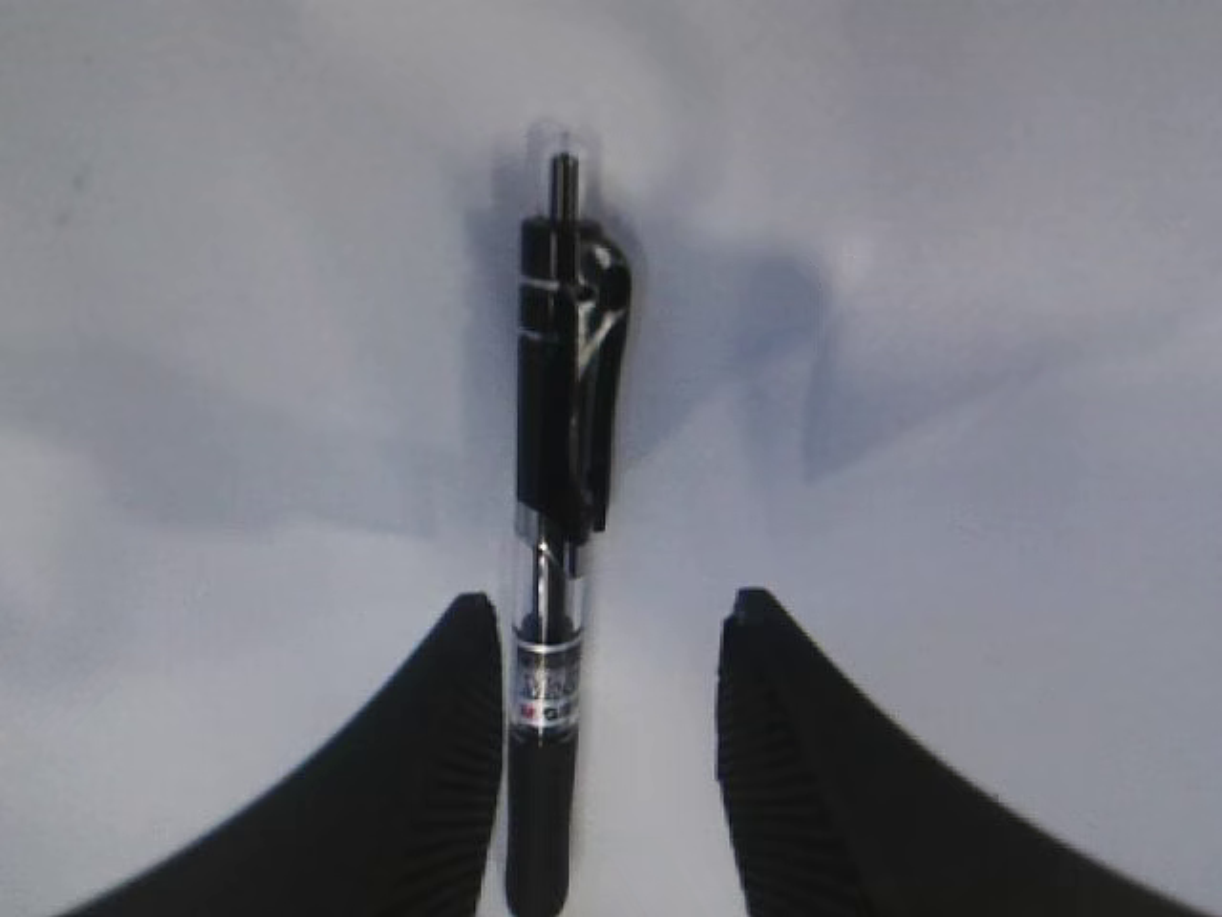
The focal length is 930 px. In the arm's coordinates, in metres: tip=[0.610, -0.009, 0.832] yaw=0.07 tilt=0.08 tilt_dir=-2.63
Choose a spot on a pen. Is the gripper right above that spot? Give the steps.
Pen: at (575, 287)
Where the gripper would land: (615, 504)
Error right in the image ≈ -0.006 m
Error up in the image ≈ 0.033 m
Image right, in the arm's axes = (cos(yaw), sin(yaw)) = (cos(0.07), sin(0.07)) = (0.998, 0.070)
Image up, in the arm's axes = (-sin(yaw), cos(yaw)) = (-0.070, 0.998)
Move = error right · image right + error up · image up = -0.006 · (0.998, 0.070) + 0.033 · (-0.070, 0.998) = (-0.008, 0.033) m
New position = tip + move = (0.610, -0.009) + (-0.008, 0.033) = (0.602, 0.024) m
Length of the move = √((-0.008)² + 0.033²) = 0.034 m
Lined up (within 0.02 m)? 0.034 ≥ 0.02, so no
